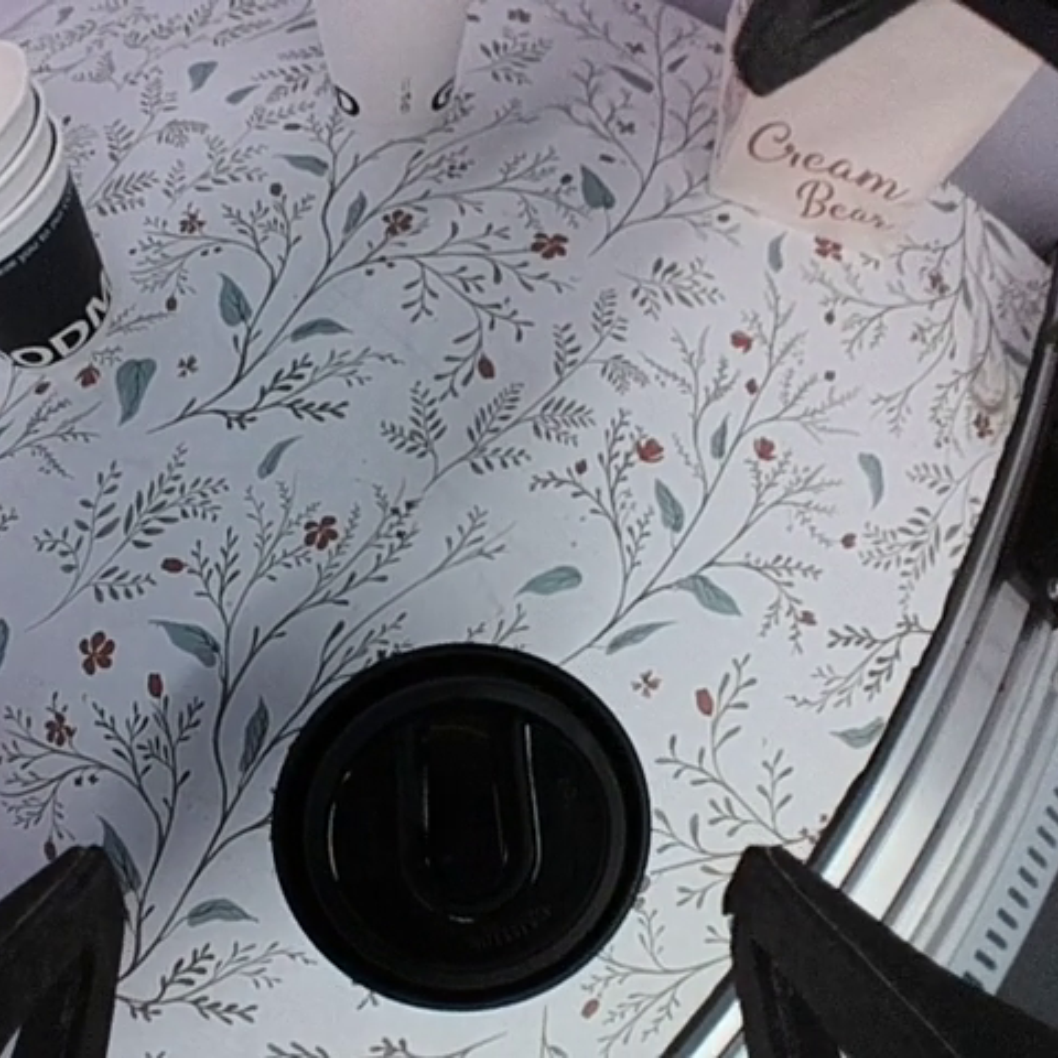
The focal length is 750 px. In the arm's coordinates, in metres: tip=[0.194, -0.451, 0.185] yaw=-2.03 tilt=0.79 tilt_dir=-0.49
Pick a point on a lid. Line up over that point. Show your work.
Lid: pixel (461, 803)
Spot straight below the gripper: (418, 856)
Gap right in the image ≈ 0.009 m
Gap up in the image ≈ 0.011 m
Image right, in the arm's axes = (cos(yaw), sin(yaw)) = (cos(-2.03), sin(-2.03)) = (-0.443, -0.896)
Image up, in the arm's axes = (-sin(yaw), cos(yaw)) = (0.896, -0.443)
Move = gap right × image right + gap up × image up = 0.009 × (-0.443, -0.896) + 0.011 × (0.896, -0.443) = (0.006, -0.013) m
New position = tip + move = (0.194, -0.451) + (0.006, -0.013) = (0.200, -0.464) m
Distance to move = √(0.006² + (-0.013)²) = 0.014 m
Lined up to begin with (within 0.02 m)? 0.014 < 0.02, so yes
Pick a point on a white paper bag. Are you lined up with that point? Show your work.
White paper bag: pixel (834, 155)
Spot straight below the gripper: (418, 856)
Gap right in the image ≈ 0.206 m
Gap up in the image ≈ 0.288 m
Image right, in the arm's axes = (cos(yaw), sin(yaw)) = (cos(-2.03), sin(-2.03)) = (-0.443, -0.896)
Image up, in the arm's axes = (-sin(yaw), cos(yaw)) = (0.896, -0.443)
Move = gap right × image right + gap up × image up = 0.206 × (-0.443, -0.896) + 0.288 × (0.896, -0.443) = (0.167, -0.312) m
New position = tip + move = (0.194, -0.451) + (0.167, -0.312) = (0.361, -0.763) m
Distance to move = √(0.167² + (-0.312)²) = 0.354 m
Lined up (within 0.02 m)? 0.354 ≥ 0.02, so no
